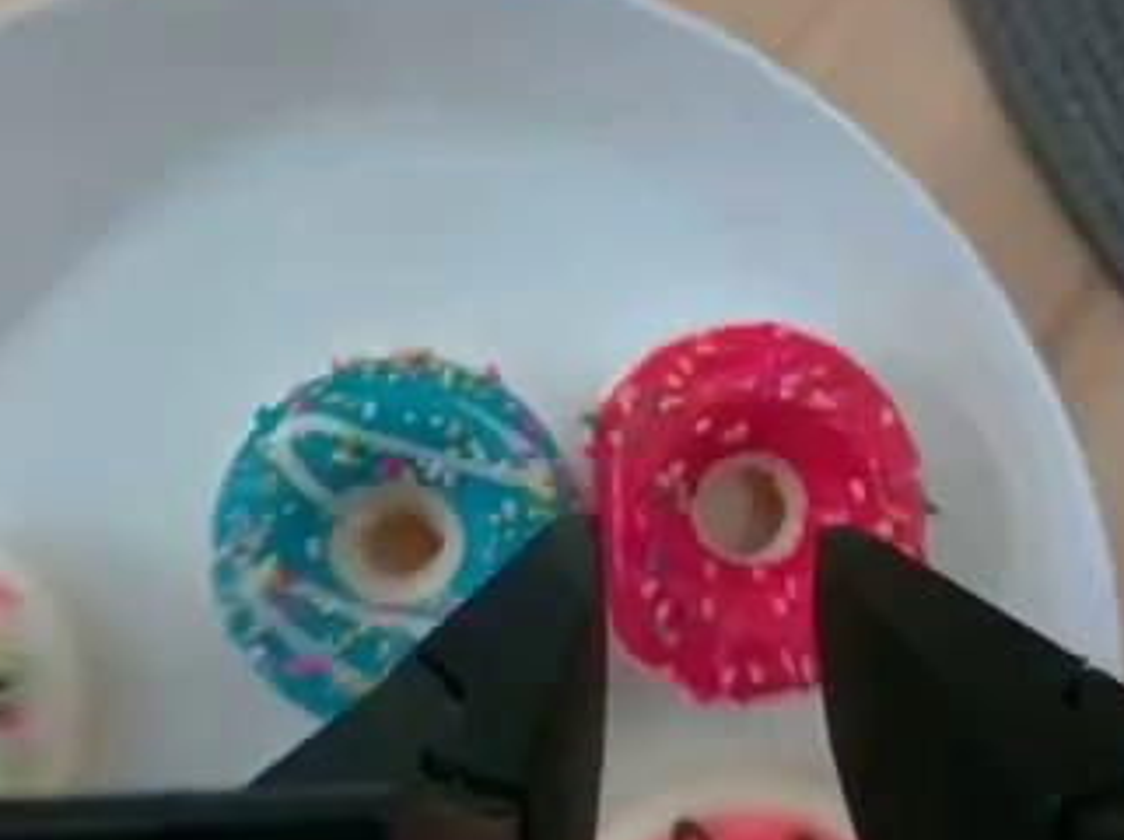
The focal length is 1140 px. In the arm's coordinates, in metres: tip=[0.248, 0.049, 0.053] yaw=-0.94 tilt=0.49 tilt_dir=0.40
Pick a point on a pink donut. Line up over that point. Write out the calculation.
Pink donut: at (747, 407)
Going straight down, the gripper lands at: (662, 553)
Error right in the image ≈ 0.012 m
Error up in the image ≈ 0.020 m
Image right, in the arm's axes = (cos(yaw), sin(yaw)) = (cos(-0.94), sin(-0.94)) = (0.590, -0.808)
Image up, in the arm's axes = (-sin(yaw), cos(yaw)) = (0.808, 0.590)
Move = error right * image right + error up * image up = 0.012 * (0.590, -0.808) + 0.020 * (0.808, 0.590) = (0.023, 0.002) m
Goal = tip + move = (0.248, 0.049) + (0.023, 0.002) = (0.271, 0.051) m
Distance to move = sqrt(0.023^2 + 0.002^2) = 0.023 m
Lined up before the move (within 0.02 m)? 0.023 >= 0.02, so no
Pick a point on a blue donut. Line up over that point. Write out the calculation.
Blue donut: at (397, 442)
Going straight down, the gripper lands at: (662, 553)
Error right in the image ≈ -0.034 m
Error up in the image ≈ 0.014 m
Image right, in the arm's axes = (cos(yaw), sin(yaw)) = (cos(-0.94), sin(-0.94)) = (0.590, -0.808)
Image up, in the arm's axes = (-sin(yaw), cos(yaw)) = (0.808, 0.590)
Move = error right * image right + error up * image up = -0.034 * (0.590, -0.808) + 0.014 * (0.808, 0.590) = (-0.009, 0.036) m
Goal = tip + move = (0.248, 0.049) + (-0.009, 0.036) = (0.239, 0.085) m
Distance to move = sqrt((-0.009)^2 + 0.036^2) = 0.037 m
Lined up before the move (within 0.02 m)? 0.037 >= 0.02, so no
